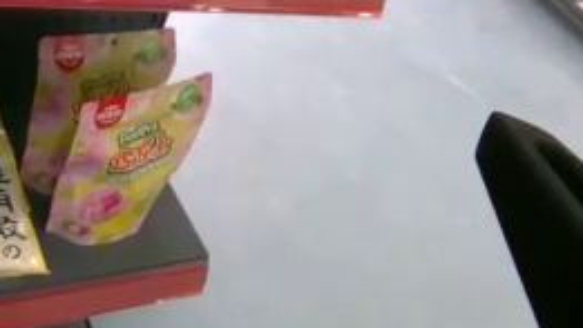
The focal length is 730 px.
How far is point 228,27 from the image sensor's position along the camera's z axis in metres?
2.243

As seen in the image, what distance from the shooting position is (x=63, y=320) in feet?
2.567

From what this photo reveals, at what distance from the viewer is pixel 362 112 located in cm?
226.8

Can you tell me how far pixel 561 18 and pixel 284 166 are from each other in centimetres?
191.0

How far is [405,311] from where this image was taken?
180.2 cm

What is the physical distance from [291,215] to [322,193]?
0.471ft

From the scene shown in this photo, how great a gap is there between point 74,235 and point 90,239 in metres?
0.020

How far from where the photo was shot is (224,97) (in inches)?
79.78

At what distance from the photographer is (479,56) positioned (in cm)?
281.6

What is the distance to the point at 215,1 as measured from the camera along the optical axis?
0.521m

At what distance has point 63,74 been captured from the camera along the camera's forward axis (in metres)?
0.729

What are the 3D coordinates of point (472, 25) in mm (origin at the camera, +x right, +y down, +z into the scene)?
(659, -521, 2964)

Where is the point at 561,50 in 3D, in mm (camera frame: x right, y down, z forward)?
(1027, -445, 3141)

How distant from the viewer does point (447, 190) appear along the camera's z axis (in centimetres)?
219.9

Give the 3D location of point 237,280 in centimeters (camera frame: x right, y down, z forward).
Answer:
(-12.2, 25.8, 163.0)
